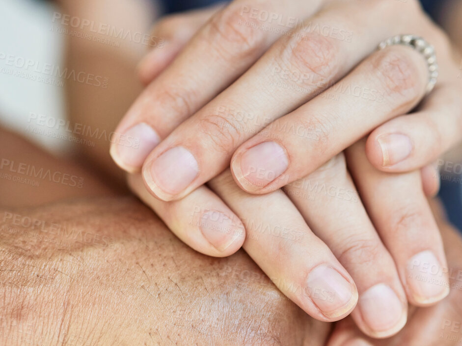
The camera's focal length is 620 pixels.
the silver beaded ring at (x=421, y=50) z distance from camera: 19.8 cm
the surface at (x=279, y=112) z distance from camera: 18.0 cm
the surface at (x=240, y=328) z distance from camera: 15.9 cm
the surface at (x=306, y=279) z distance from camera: 16.3 cm
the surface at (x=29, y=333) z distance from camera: 14.2 cm
